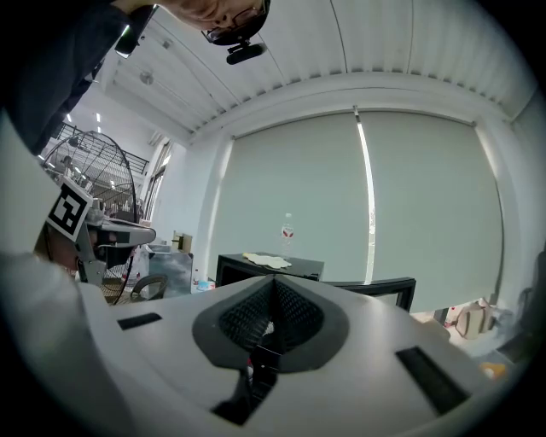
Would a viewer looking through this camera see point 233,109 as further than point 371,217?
Yes

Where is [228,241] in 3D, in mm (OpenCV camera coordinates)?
(-589, 347, 1578)

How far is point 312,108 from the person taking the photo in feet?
4.319

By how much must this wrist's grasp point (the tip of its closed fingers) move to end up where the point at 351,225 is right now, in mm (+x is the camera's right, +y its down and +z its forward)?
(672, 40, 896)

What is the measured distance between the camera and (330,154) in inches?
47.32

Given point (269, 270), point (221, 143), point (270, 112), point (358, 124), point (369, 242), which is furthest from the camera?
point (221, 143)

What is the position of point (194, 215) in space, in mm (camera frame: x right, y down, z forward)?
(-1120, 9, 1653)

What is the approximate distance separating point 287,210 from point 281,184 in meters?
0.304

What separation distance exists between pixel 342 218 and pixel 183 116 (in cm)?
321.8

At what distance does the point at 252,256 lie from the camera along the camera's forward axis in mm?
524

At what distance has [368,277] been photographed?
846 mm

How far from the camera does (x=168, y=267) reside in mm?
1122

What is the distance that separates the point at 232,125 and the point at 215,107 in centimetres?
50.7

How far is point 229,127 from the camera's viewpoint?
1882 mm

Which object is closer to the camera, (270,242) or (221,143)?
(270,242)

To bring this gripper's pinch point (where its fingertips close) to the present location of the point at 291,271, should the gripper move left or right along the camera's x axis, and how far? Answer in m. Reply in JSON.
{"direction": "right", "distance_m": 0.060}

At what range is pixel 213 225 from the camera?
1.764 metres

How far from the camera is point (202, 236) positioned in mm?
1606

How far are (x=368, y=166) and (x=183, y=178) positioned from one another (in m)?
2.859

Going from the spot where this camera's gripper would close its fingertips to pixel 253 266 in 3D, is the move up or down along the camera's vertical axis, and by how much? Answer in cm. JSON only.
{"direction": "down", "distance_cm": 12.7}

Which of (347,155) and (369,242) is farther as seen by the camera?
(347,155)

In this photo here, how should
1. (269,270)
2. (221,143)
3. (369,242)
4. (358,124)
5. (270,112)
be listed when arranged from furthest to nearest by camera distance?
1. (221,143)
2. (270,112)
3. (358,124)
4. (369,242)
5. (269,270)

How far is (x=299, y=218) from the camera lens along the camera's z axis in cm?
123.2

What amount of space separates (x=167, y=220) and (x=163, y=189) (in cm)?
119.0

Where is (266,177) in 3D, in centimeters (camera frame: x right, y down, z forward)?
(-9.1, -45.4, 150.8)

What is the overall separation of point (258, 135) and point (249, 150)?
11.15 inches

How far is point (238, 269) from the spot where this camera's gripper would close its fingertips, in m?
0.395
